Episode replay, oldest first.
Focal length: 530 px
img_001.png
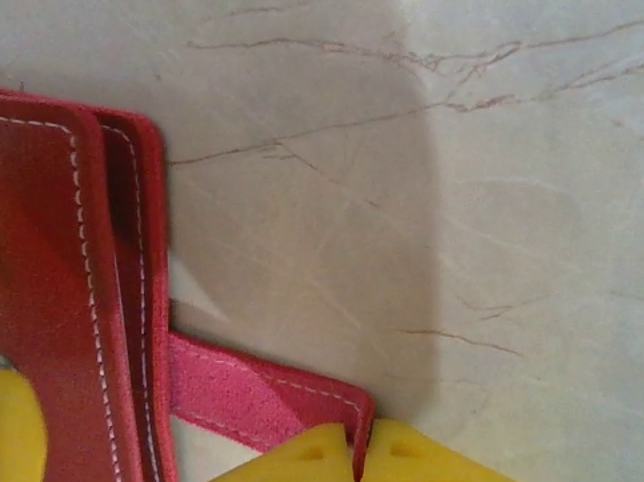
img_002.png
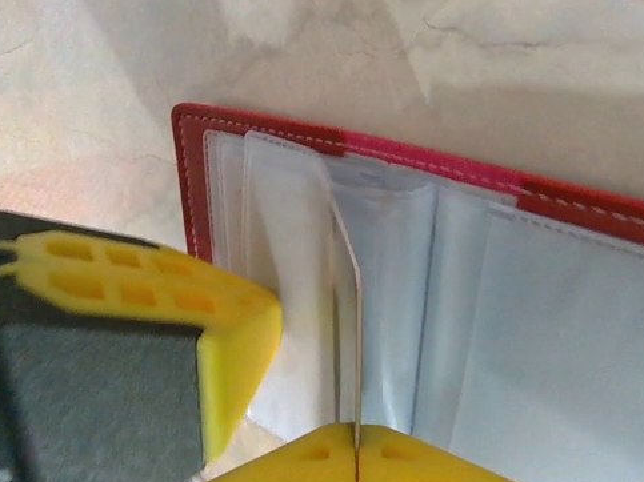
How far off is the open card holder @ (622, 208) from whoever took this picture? About 8.2 cm.
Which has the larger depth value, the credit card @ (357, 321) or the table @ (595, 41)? The credit card.
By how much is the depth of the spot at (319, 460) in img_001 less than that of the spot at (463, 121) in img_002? 2.2 cm.
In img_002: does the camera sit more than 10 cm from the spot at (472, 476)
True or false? False.
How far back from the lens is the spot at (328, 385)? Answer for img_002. About 14.0 cm.
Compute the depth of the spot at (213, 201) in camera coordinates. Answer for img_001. About 9.1 cm.
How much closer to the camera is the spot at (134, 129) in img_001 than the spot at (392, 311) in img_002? 2.9 cm.
